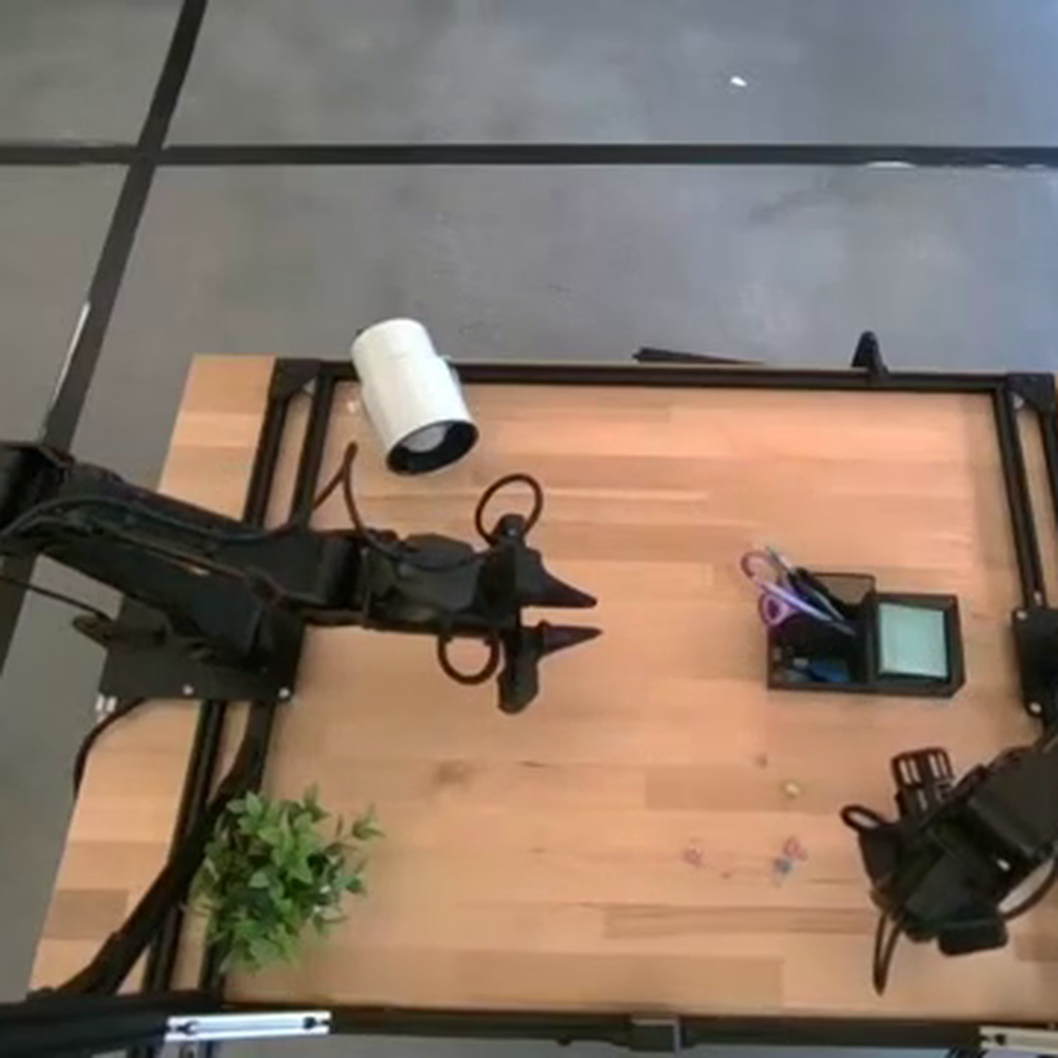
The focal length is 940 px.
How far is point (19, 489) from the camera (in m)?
0.71
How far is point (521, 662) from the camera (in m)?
0.80
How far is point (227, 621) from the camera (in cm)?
89.9
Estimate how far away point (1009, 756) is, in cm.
73.0
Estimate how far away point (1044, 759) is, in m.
0.70
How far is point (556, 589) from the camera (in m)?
0.88
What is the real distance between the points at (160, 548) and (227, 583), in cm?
20.0
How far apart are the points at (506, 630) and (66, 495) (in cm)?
35.5
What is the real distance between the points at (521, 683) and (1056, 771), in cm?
42.2
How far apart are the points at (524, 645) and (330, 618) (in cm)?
16.2
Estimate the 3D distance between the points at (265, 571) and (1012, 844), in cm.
61.5
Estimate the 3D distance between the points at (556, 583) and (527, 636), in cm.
7.2
